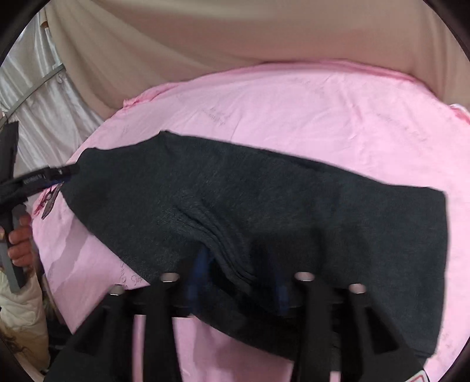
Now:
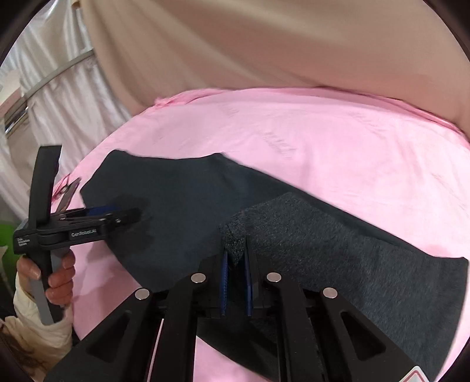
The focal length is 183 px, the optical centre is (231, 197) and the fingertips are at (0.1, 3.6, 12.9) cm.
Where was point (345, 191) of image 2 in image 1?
[272, 137]
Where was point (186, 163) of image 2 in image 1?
[139, 145]
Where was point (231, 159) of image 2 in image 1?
[172, 133]
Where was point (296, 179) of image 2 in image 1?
[225, 136]
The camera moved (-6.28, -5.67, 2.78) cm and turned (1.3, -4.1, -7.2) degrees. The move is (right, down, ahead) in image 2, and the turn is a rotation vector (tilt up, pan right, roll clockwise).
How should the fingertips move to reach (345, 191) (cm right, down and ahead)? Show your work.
Match in image 1: (272, 137)
Lens distortion: too large to triangulate
Depth by eye ≈ 19.3 cm
Right of the camera ≈ 14.1 cm
Down from the camera ≈ -0.7 cm
Offset = (right, down, depth) − fingertips = (14.1, -0.7, 19.3) − (0.1, 3.6, 12.9) = (14.0, -4.3, 6.4) cm
Would closing now pinch that exact spot? no
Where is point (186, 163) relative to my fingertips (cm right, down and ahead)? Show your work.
Match in image 1: (139, 145)
Lens distortion: too large to triangulate
Depth by eye ≈ 28.9 cm
Right of the camera ≈ -7.4 cm
Down from the camera ≈ -5.5 cm
Offset = (right, down, depth) − fingertips = (-7.4, -5.5, 28.9) − (0.1, 3.6, 12.9) = (-7.5, -9.1, 16.0) cm
Would closing now pinch that exact spot? no
